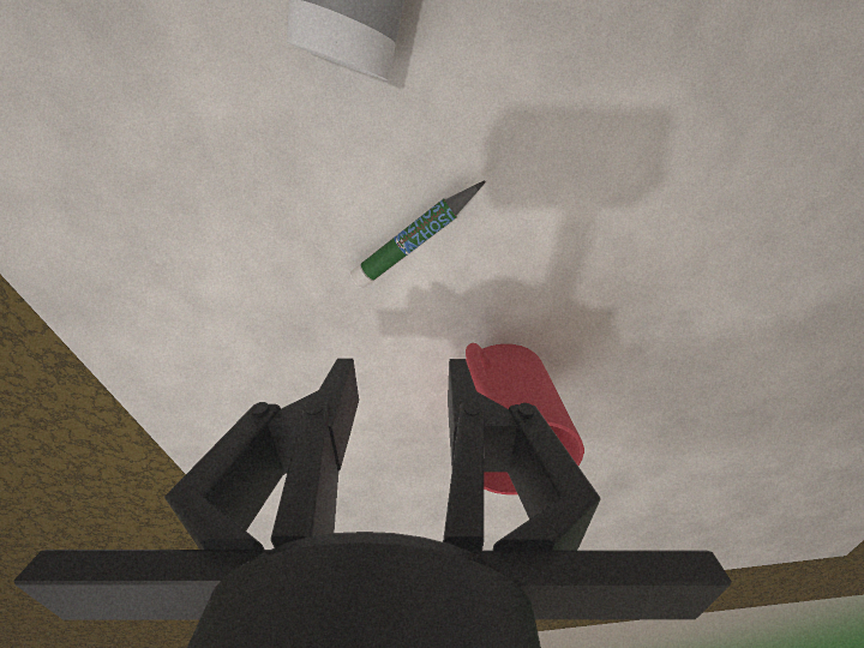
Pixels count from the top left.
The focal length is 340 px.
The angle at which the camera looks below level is 57 deg.
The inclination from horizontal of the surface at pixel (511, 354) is 90 deg.
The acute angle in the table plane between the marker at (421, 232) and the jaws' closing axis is 37 deg.
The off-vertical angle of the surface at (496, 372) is 0 deg.
